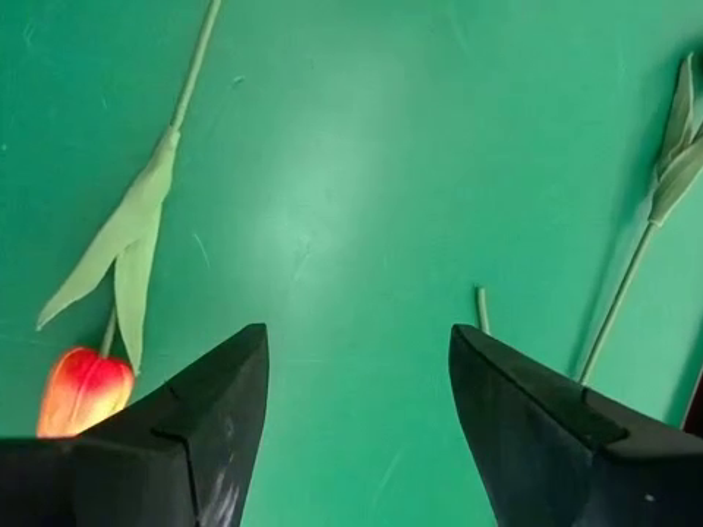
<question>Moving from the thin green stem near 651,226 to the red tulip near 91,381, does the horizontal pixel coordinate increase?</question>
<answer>no</answer>
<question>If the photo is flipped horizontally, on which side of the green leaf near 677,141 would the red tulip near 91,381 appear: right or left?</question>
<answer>right</answer>
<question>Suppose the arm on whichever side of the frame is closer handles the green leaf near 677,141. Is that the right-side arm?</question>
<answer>yes</answer>
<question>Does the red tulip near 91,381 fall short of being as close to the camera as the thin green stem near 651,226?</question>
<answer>no</answer>
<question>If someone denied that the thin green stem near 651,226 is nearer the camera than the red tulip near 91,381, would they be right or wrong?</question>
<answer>right</answer>
